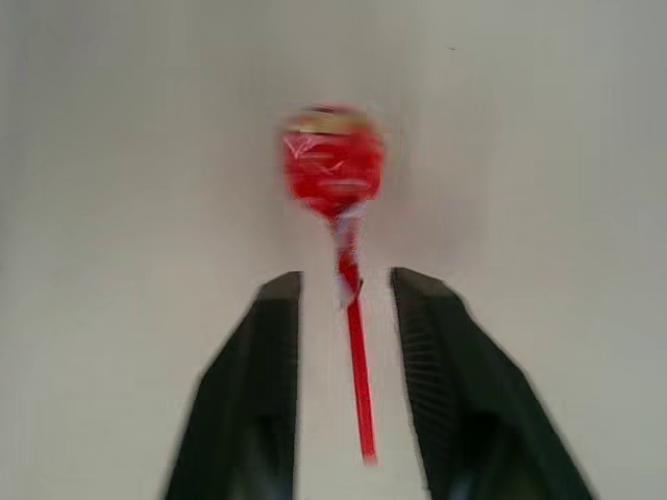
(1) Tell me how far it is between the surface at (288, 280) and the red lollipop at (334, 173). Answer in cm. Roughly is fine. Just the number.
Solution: 3
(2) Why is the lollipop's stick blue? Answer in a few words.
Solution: It isn't blue; it's red
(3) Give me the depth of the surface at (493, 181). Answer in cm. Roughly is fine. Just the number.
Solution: 12
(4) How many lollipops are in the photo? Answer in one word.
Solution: One
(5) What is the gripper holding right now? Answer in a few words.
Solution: Nothing, its fingers are open
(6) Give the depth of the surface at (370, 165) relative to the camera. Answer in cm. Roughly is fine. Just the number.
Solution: 10
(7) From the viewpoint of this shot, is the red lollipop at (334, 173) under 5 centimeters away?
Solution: No
